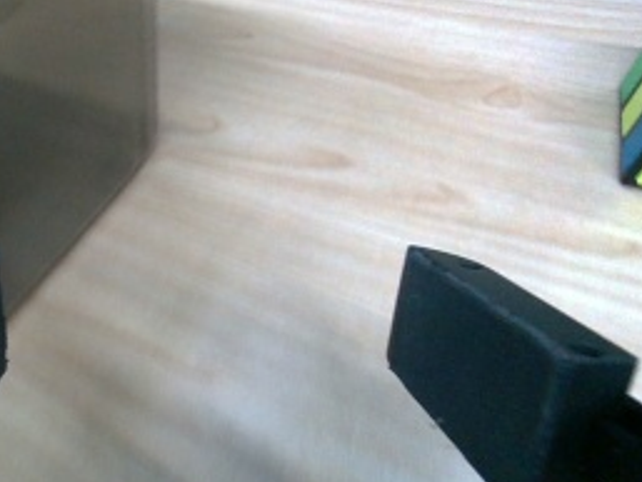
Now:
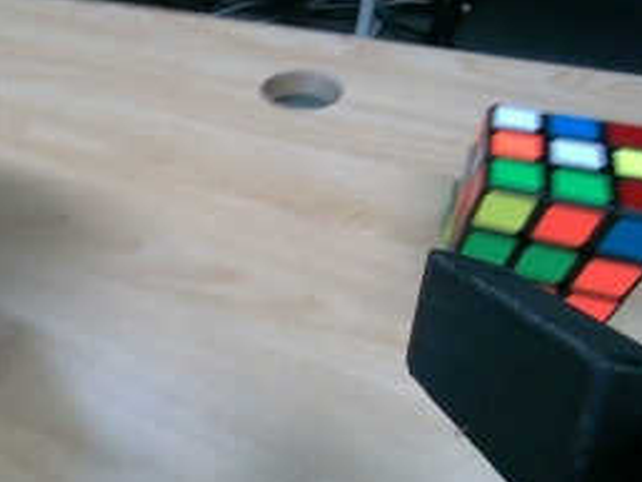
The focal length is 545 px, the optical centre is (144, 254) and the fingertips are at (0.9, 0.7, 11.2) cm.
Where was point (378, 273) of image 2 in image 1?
[532, 159]
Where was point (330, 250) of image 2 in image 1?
[467, 132]
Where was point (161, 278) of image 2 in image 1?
[249, 162]
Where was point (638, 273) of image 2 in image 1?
out of view
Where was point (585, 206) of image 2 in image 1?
out of view
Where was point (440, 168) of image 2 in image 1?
[608, 37]
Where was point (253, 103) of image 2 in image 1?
out of view
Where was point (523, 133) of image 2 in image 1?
out of view
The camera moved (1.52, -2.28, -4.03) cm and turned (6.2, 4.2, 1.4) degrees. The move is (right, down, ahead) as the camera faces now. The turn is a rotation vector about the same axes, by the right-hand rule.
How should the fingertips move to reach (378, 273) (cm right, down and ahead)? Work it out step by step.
Match in image 1: (532, 159)
Lens distortion: small
Corrected for the turn = (532, 159) rotated by (-6.2, -4.2, -1.4) degrees = (469, 214)
Shift in x = 469 - 378 = 91 px
Pixels from centre = 469 - 144 = 325 px
Depth = (focal length · move right - pixels from centre · move ahead) / shift = (545 · 1.52 - 325 · (-4.03)) / 91 = (828.4 - (-1309.75)) / 91 = 2138.15 / 91 = 23.5 cm
Right of the camera = (x - centre x) · depth / focal length = (378 - 144) · 23.5 / 545 = 10.1 cm
Down from the camera = (y - centre y) · depth / focal length = (273 - 254) · 23.5 / 545 = 0.8 cm
Offset = (right, down, depth) - fingertips = (10.1, 0.8, 23.5) - (0.9, 0.7, 11.2) = (9.2, 0.1, 12.3) cm
Would closing now pinch that exact spot? no
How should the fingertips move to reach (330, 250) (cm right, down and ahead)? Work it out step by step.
Match in image 1: (467, 132)
Lens distortion: small
Corrected for the turn = (467, 132) rotated by (-6.2, -4.2, -1.4) degrees = (408, 189)
Shift in x = 408 - 330 = 78 px
Pixels from centre = 408 - 144 = 264 px
Depth = (focal length · move right - pixels from centre · move ahead) / shift = (545 · 1.52 - 264 · (-4.03)) / 78 = (828.4 - (-1063.92)) / 78 = 1892.32 / 78 = 24.3 cm
Right of the camera = (x - centre x) · depth / focal length = (330 - 144) · 24.3 / 545 = 8.3 cm
Down from the camera = (y - centre y) · depth / focal length = (250 - 254) · 24.3 / 545 = -0.2 cm
Offset = (right, down, depth) - fingertips = (8.3, -0.2, 24.3) - (0.9, 0.7, 11.2) = (7.4, -0.9, 13.1) cm
Would closing now pinch that exact spot? no
